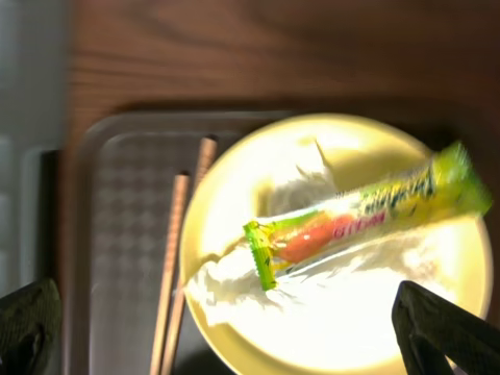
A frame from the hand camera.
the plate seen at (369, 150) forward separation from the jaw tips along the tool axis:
0.131 metres
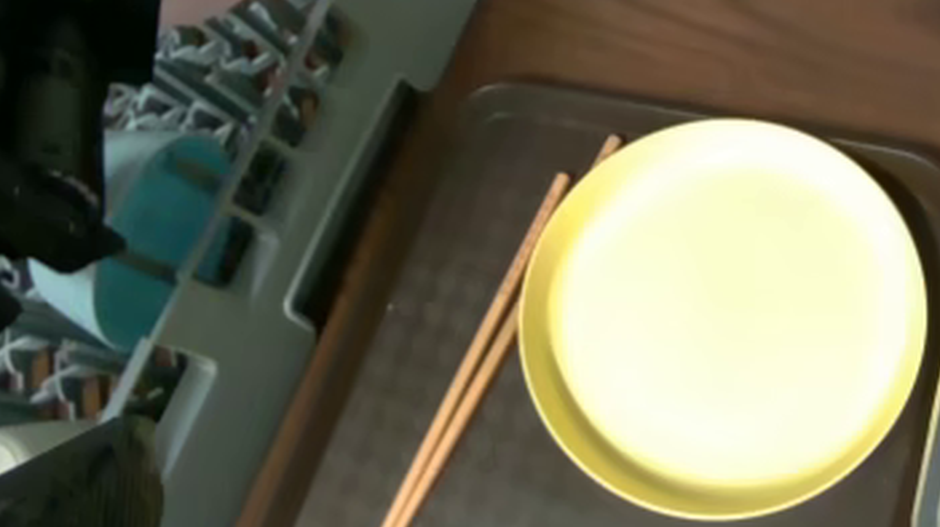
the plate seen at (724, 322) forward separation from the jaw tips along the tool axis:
0.272 metres
